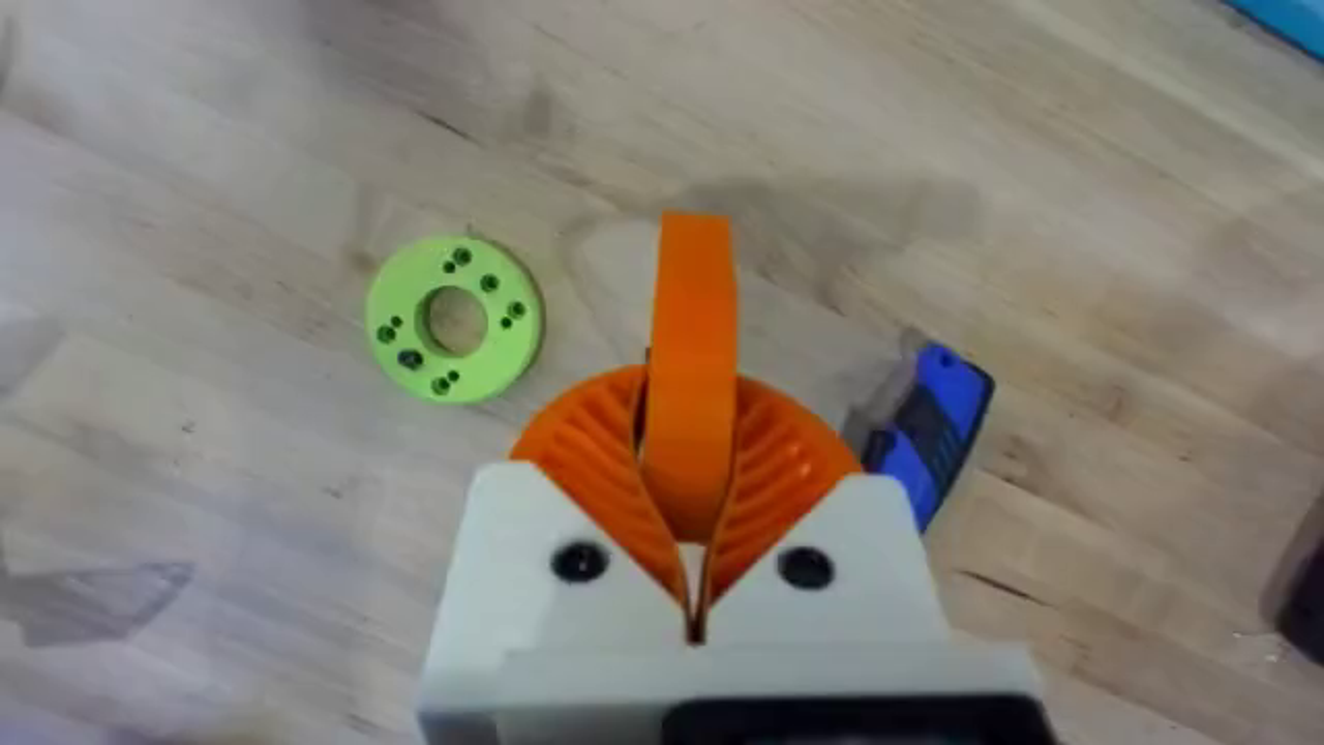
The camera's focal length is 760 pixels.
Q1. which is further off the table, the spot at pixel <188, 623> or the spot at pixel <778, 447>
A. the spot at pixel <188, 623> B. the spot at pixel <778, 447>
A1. B. the spot at pixel <778, 447>

